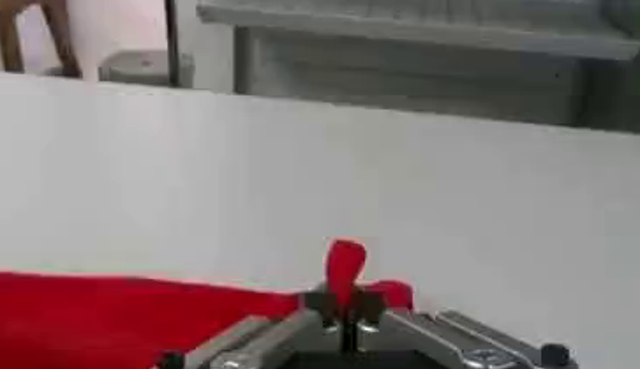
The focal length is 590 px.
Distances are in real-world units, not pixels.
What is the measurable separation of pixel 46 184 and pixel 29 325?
0.509ft

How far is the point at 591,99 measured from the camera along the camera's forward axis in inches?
56.41

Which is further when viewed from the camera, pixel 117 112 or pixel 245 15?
pixel 245 15

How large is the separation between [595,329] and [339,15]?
101.5cm

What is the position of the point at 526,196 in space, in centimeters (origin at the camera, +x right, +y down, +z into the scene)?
(14.4, 0.9, 40.4)

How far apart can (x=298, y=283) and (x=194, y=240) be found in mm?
72

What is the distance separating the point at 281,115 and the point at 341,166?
111 millimetres

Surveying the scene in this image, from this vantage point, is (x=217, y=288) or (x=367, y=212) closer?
(x=217, y=288)

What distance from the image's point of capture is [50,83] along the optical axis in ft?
1.882

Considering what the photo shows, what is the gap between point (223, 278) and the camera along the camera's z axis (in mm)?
311

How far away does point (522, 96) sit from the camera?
151.6cm

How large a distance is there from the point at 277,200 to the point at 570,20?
43.30 inches

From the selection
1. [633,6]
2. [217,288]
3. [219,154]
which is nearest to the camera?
[217,288]

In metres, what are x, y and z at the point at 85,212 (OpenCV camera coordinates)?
(-0.145, 0.017, 0.363)

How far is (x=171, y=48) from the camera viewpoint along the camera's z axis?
117.8 centimetres

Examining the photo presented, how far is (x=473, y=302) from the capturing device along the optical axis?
0.301 metres

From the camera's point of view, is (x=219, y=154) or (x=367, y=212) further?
(x=219, y=154)

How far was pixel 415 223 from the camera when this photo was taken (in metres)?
0.367

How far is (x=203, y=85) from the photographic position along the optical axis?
53.76 inches

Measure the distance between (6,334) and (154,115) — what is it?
0.935ft

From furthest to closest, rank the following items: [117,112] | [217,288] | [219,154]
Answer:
[117,112]
[219,154]
[217,288]

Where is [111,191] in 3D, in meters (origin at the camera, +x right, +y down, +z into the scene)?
(-0.137, 0.005, 0.387)

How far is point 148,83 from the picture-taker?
158.4 centimetres
